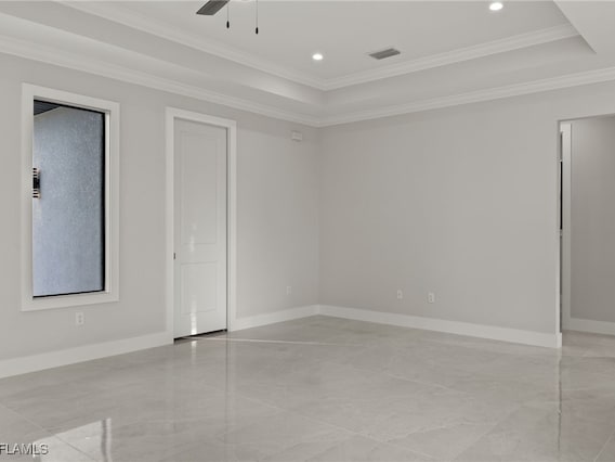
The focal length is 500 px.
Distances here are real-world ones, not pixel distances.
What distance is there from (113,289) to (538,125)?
4681 mm

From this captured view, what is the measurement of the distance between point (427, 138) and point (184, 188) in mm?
2964

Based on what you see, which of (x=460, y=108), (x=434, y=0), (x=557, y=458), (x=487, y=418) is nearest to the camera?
(x=557, y=458)

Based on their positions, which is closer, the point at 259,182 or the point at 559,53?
the point at 559,53

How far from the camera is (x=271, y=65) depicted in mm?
5640

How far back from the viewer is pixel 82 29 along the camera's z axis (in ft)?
13.6

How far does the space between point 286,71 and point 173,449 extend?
4.31 meters

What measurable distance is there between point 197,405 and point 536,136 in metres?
4.30

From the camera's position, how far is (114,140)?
494 centimetres

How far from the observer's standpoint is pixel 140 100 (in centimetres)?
515

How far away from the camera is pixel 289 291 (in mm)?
6867

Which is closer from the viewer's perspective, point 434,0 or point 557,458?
point 557,458

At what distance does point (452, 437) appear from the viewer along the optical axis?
9.76 ft

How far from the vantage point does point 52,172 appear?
458cm

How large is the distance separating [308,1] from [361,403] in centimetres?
318

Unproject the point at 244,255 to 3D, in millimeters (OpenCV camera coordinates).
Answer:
(-787, 303, 6274)

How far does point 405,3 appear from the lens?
4134 millimetres

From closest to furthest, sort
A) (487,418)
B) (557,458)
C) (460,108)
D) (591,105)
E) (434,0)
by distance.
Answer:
1. (557,458)
2. (487,418)
3. (434,0)
4. (591,105)
5. (460,108)

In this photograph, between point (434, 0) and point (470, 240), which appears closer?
point (434, 0)

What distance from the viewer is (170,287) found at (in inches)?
214

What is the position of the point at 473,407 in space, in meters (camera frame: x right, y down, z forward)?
(1.16, 1.23, 3.48)

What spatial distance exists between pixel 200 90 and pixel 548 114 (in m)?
3.76

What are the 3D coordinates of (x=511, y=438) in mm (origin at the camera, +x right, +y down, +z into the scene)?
(1212, 1232, 2958)
